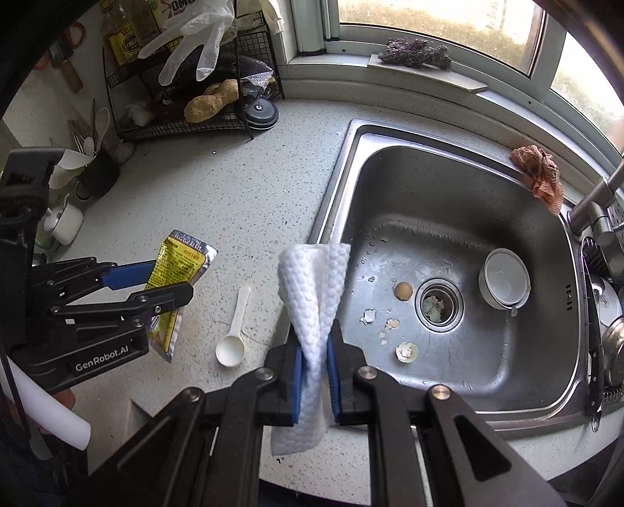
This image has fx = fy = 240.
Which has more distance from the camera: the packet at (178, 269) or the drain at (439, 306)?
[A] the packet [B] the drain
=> B
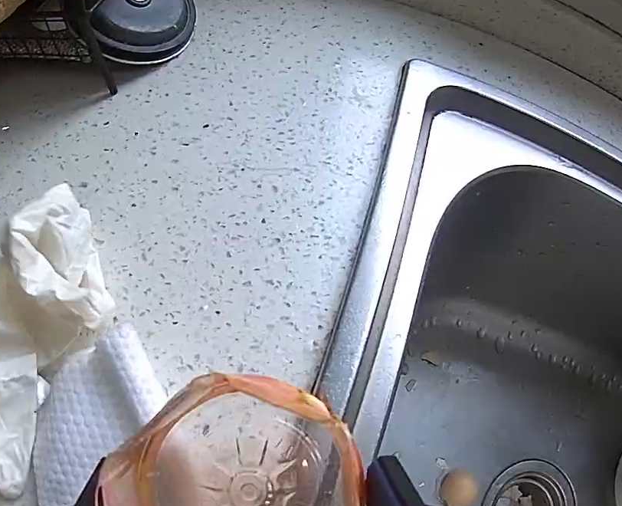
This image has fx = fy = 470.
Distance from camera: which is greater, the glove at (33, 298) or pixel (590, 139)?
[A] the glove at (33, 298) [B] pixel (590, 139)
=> B
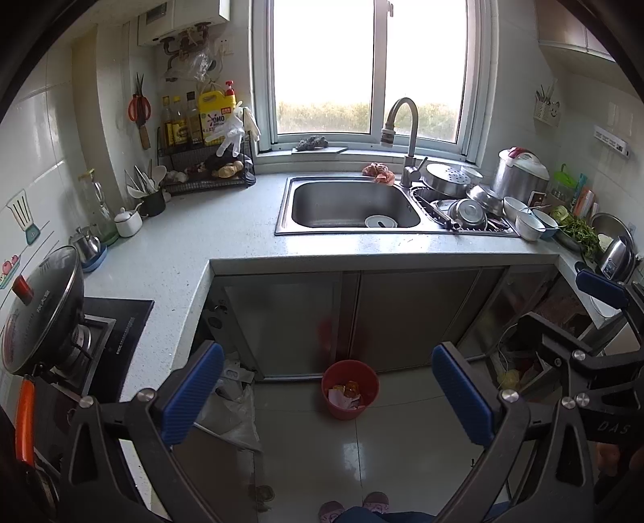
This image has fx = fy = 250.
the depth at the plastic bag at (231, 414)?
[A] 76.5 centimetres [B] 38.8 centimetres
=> A
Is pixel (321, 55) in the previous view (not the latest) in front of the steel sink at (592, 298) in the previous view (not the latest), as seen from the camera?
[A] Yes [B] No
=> A
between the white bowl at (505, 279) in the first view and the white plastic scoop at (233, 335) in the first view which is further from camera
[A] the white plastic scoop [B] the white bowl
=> B
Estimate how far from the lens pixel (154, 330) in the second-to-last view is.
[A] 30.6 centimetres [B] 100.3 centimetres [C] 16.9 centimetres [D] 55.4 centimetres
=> C
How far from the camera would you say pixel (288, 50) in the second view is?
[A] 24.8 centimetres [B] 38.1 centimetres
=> A
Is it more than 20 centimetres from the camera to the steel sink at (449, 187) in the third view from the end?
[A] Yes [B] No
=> A
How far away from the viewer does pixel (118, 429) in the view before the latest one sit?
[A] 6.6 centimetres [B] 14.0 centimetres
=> B
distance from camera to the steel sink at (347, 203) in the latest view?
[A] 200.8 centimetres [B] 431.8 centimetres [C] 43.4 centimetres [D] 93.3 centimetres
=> D
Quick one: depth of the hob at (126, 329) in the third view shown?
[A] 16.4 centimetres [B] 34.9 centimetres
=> B
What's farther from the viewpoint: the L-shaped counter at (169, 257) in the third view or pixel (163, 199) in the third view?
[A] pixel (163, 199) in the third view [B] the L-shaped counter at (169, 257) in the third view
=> A
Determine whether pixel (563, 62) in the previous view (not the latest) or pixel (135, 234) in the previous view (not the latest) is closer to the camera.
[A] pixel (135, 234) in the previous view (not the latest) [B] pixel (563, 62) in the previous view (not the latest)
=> A
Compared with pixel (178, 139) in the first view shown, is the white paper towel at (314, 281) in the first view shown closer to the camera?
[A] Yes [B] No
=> A
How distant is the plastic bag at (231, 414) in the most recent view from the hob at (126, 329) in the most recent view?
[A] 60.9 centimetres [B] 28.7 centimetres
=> A
